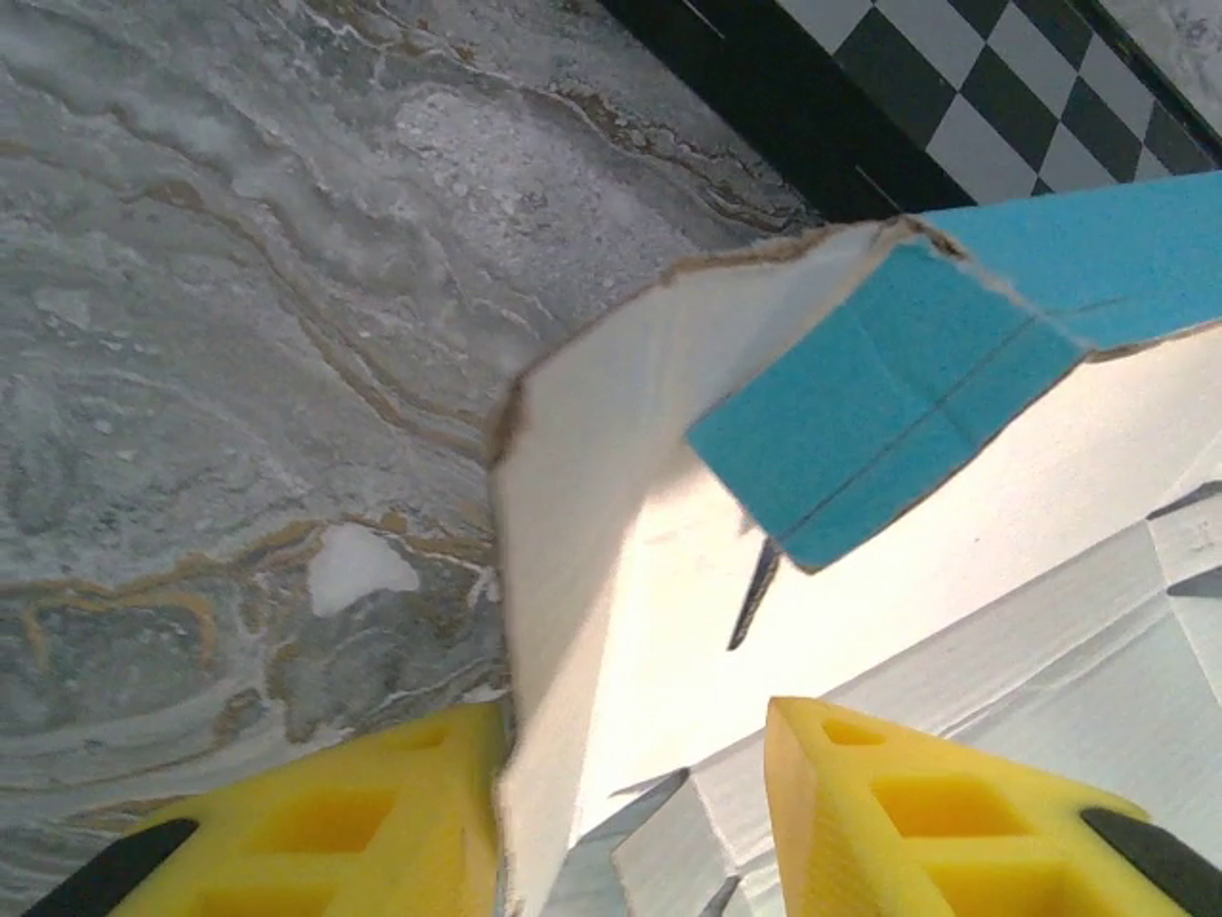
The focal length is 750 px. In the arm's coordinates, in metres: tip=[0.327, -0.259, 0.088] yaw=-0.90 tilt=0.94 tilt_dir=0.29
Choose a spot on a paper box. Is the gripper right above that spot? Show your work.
Paper box: pixel (940, 402)
Where the gripper would land: (473, 756)
Offset right in the image: about 0.013 m
Offset up in the image: about 0.031 m
Image right, in the arm's axes = (cos(yaw), sin(yaw)) = (cos(-0.90), sin(-0.90)) = (0.622, -0.783)
Image up, in the arm's axes = (-sin(yaw), cos(yaw)) = (0.783, 0.622)
Move = offset right * image right + offset up * image up = 0.013 * (0.622, -0.783) + 0.031 * (0.783, 0.622) = (0.032, 0.009) m
New position = tip + move = (0.327, -0.259) + (0.032, 0.009) = (0.359, -0.250) m
Distance to move = sqrt(0.032^2 + 0.009^2) = 0.033 m
Lined up (within 0.02 m)? 0.033 >= 0.02, so no
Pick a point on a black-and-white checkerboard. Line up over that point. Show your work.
Black-and-white checkerboard: pixel (1007, 90)
Where the gripper would land: (473, 756)
Offset right in the image: about 0.160 m
Offset up in the image: about 0.219 m
Image right, in the arm's axes = (cos(yaw), sin(yaw)) = (cos(-0.90), sin(-0.90)) = (0.622, -0.783)
Image up, in the arm's axes = (-sin(yaw), cos(yaw)) = (0.783, 0.622)
Move = offset right * image right + offset up * image up = 0.160 * (0.622, -0.783) + 0.219 * (0.783, 0.622) = (0.271, 0.011) m
New position = tip + move = (0.327, -0.259) + (0.271, 0.011) = (0.598, -0.248) m
Distance to move = sqrt(0.271^2 + 0.011^2) = 0.271 m
Lined up before the move (within 0.02 m)? 0.271 >= 0.02, so no
